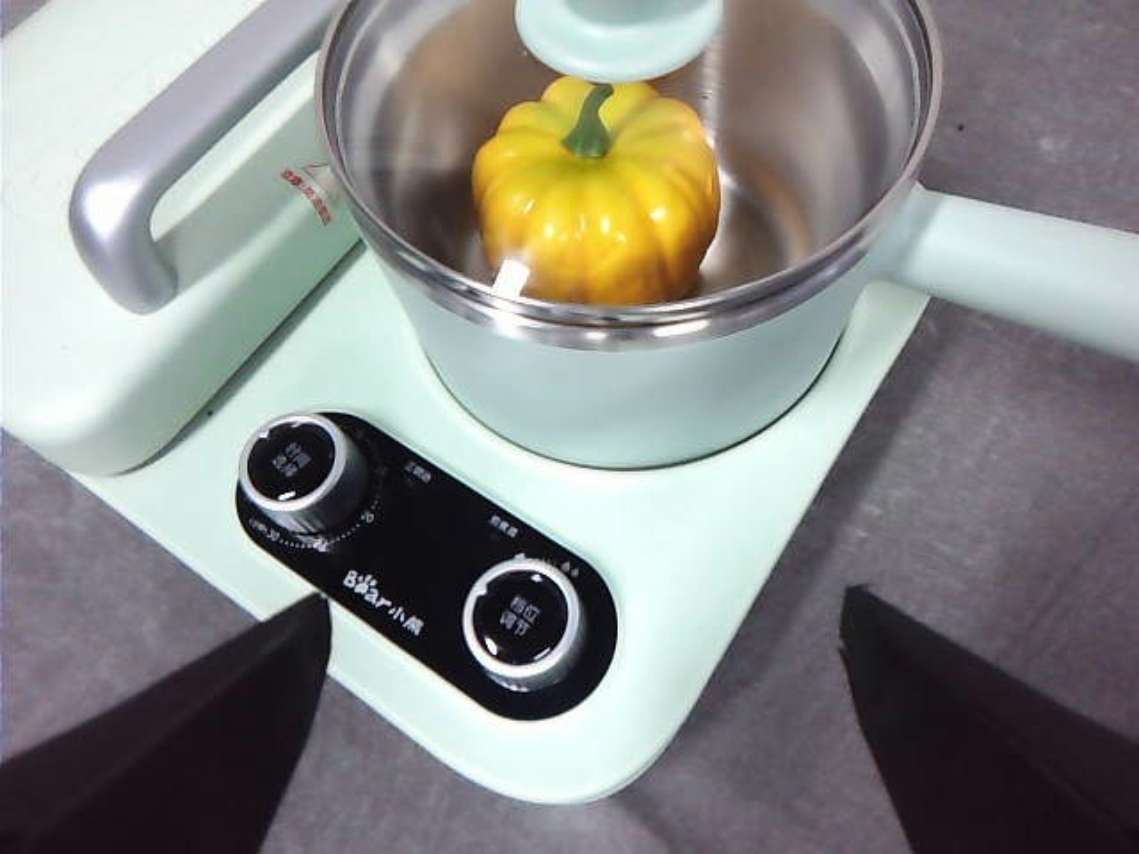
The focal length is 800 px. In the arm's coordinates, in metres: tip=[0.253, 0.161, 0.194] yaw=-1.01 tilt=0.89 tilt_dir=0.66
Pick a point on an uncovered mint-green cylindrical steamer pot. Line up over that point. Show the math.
Uncovered mint-green cylindrical steamer pot: at (812, 93)
Going straight down, the gripper lands at: (634, 734)
Gap right in the image: about 0.062 m
Gap up in the image: about 0.174 m
Image right, in the arm's axes = (cos(yaw), sin(yaw)) = (cos(-1.01), sin(-1.01)) = (0.532, -0.847)
Image up, in the arm's axes = (-sin(yaw), cos(yaw)) = (0.847, 0.532)
Move = gap right * image right + gap up * image up = 0.062 * (0.532, -0.847) + 0.174 * (0.847, 0.532) = (0.180, 0.040) m
Goal = tip + move = (0.253, 0.161) + (0.180, 0.040) = (0.433, 0.201) m
Length of the move = sqrt(0.180^2 + 0.040^2) = 0.184 m
Lined up already (within 0.02 m)? 0.184 >= 0.02, so no
